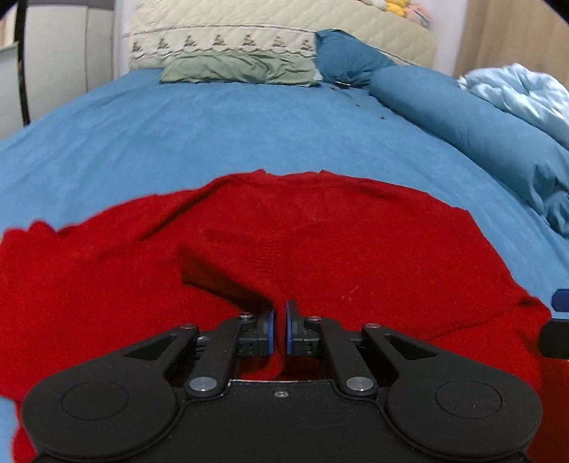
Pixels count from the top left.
From the viewpoint of this photo, the red knit sweater seen at (320, 242) is 8 inches away.
From the look of it, the blue pillow seen at (349, 57) is 40 inches from the camera.
The distance from the camera to the spot at pixel (486, 233) comes out to 11 inches.
As the crow flies, the spot at pixel (111, 118) to the red knit sweater seen at (320, 242) is 21 inches.
The z-distance from the camera to the spot at pixel (111, 118) is 17 inches.
Measured in 3D, the distance from the blue pillow seen at (349, 57) to the spot at pixel (145, 212) is 50 inches.
